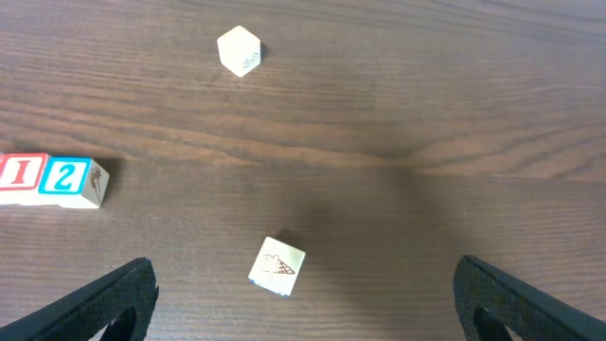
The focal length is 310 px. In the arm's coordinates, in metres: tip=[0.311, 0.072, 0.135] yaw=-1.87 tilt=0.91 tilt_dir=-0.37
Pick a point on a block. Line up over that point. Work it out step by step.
Block: pixel (278, 261)
Where the gripper would land: (284, 308)
Offset right in the image: about -0.005 m
Offset up in the image: about 0.028 m
Image right, in the arm's axes = (cos(yaw), sin(yaw)) = (cos(-1.87), sin(-1.87)) = (-0.295, -0.956)
Image up, in the arm's axes = (-sin(yaw), cos(yaw)) = (0.956, -0.295)
Move = offset right * image right + offset up * image up = -0.005 * (-0.295, -0.956) + 0.028 * (0.956, -0.295) = (0.028, -0.003) m
Target = tip + move = (0.311, 0.072) + (0.028, -0.003) = (0.339, 0.069) m
Length of the move = sqrt(0.028^2 + (-0.003)^2) = 0.028 m
Lined up to begin with (within 0.02 m)? 0.028 >= 0.02, so no
